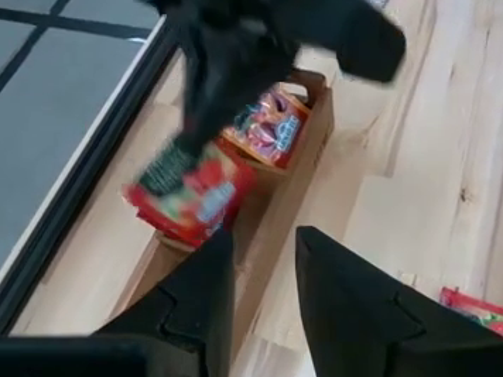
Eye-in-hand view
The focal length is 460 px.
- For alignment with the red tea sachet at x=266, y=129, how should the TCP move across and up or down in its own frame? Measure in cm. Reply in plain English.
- The in-plane displacement from the gripper axis to the red tea sachet at x=266, y=129 amounts to 1.9 centimetres to the right and 3.3 centimetres down.
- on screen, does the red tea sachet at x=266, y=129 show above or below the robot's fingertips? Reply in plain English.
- In the frame, the red tea sachet at x=266, y=129 is above the robot's fingertips.
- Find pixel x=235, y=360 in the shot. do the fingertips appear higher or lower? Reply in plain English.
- The fingertips are higher in the shot.
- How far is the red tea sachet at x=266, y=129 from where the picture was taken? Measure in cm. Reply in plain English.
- Seen from the camera, the red tea sachet at x=266, y=129 lies at a depth of 34.6 centimetres.
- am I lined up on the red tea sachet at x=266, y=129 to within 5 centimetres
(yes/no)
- yes
